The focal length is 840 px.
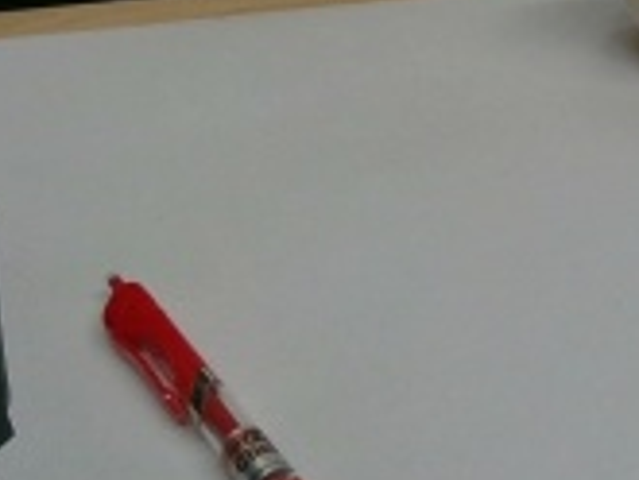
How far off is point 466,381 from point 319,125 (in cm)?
15.0

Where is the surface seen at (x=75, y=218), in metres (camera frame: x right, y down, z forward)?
(-0.084, -0.007, 0.290)

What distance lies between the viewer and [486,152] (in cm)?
32.8

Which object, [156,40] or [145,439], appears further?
[156,40]

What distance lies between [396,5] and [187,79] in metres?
0.140

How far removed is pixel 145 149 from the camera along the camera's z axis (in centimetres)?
32.8

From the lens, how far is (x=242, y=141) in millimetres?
334

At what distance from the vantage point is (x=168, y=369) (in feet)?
0.733

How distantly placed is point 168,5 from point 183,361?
347 mm

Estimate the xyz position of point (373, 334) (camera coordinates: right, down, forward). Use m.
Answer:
(0.016, 0.027, 0.242)

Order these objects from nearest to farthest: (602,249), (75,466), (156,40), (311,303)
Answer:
(75,466)
(311,303)
(602,249)
(156,40)

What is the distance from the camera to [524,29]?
433mm

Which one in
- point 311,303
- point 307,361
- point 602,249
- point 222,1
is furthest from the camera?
point 222,1

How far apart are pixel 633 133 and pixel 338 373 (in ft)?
0.608

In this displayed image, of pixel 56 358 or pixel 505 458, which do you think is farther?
pixel 56 358

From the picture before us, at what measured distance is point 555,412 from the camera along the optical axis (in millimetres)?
218

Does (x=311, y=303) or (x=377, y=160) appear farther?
(x=377, y=160)

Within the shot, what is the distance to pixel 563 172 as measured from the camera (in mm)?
317

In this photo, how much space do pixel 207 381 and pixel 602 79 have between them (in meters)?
0.256

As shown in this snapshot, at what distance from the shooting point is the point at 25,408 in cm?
21.9

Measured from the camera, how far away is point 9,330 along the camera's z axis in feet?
0.798

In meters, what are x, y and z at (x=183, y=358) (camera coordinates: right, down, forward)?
(-0.036, 0.031, 0.223)

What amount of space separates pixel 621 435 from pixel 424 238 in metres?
0.095
